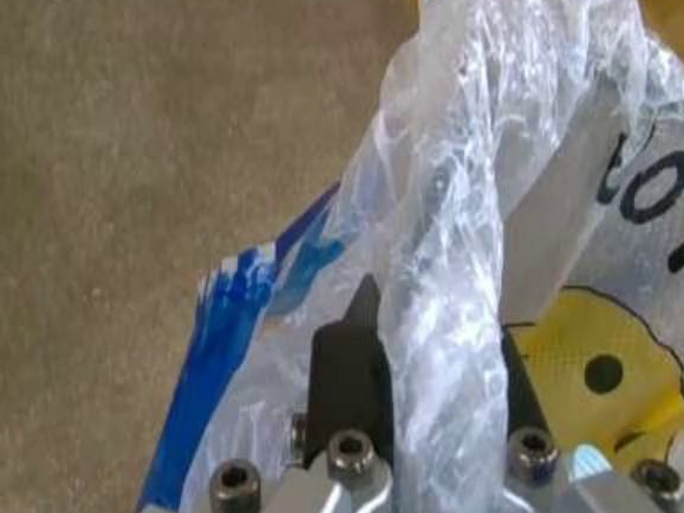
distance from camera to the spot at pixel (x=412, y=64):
13.0 cm
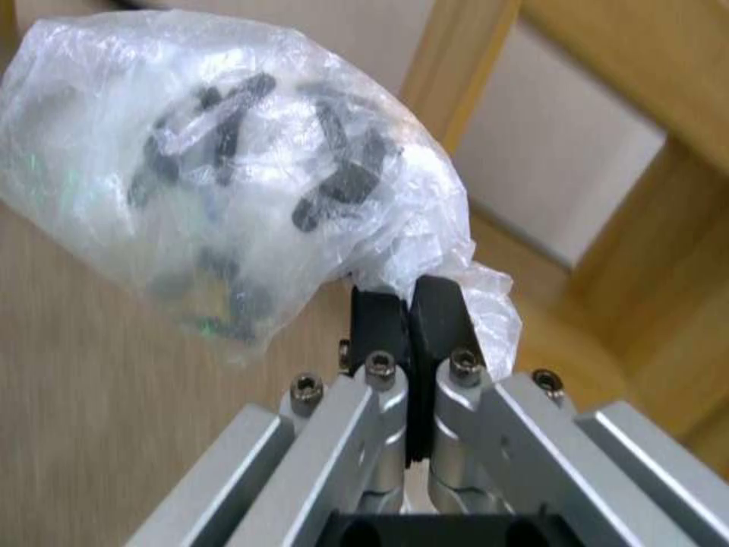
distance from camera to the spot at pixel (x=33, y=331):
40.0 cm
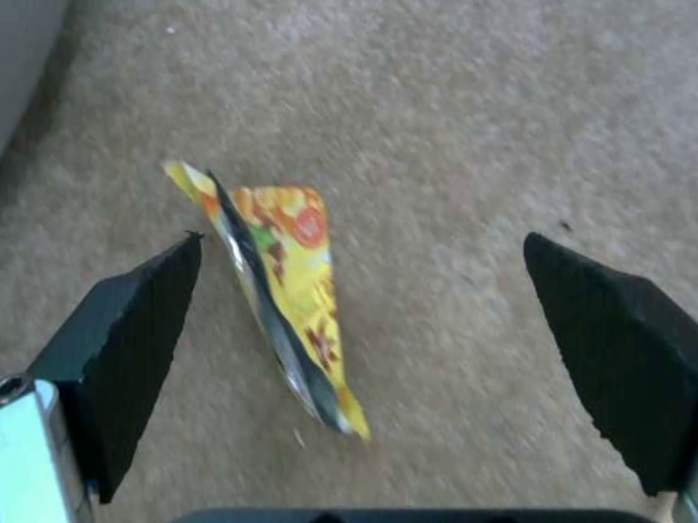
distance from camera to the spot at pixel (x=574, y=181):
24.7 cm
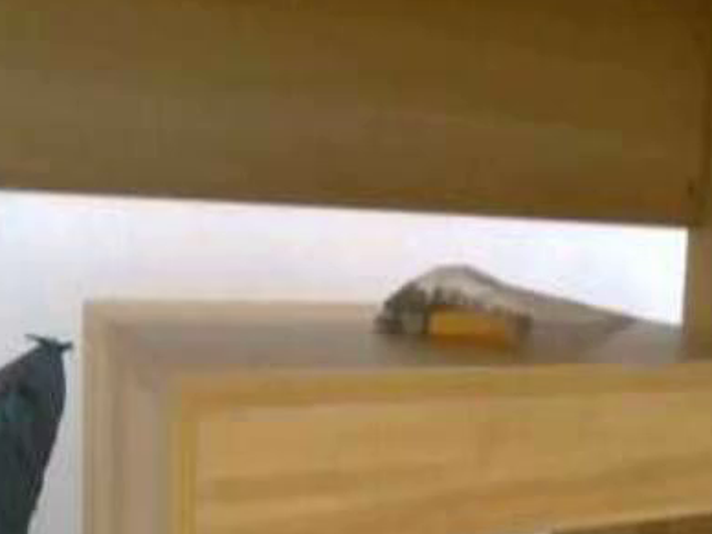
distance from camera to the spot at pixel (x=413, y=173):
75.8 cm
